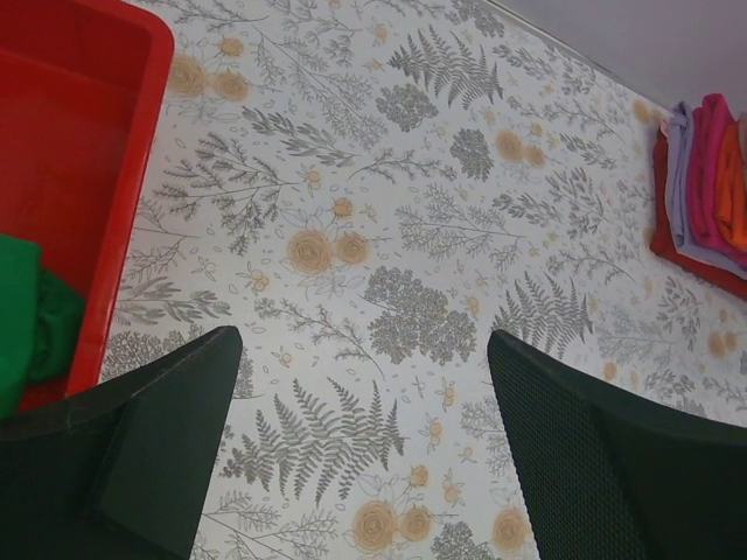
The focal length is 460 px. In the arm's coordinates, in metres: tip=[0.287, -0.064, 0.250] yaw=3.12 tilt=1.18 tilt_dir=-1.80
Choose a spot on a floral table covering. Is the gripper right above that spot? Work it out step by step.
Floral table covering: at (388, 181)
Where the gripper would land: (223, 373)
Error right in the picture ~ 0.140 m
Error up in the picture ~ 0.190 m
Picture right, in the arm's axes = (cos(yaw), sin(yaw)) = (cos(3.12), sin(3.12)) = (-1.000, 0.022)
Picture up, in the arm's axes = (-sin(yaw), cos(yaw)) = (-0.022, -1.000)
Move = error right * picture right + error up * picture up = 0.140 * (-1.000, 0.022) + 0.190 * (-0.022, -1.000) = (-0.144, -0.187) m
New position = tip + move = (0.287, -0.064) + (-0.144, -0.187) = (0.143, -0.251) m
Length of the move = sqrt((-0.144)**2 + (-0.187)**2) = 0.236 m
Lined up (within 0.02 m)? 0.236 >= 0.02, so no
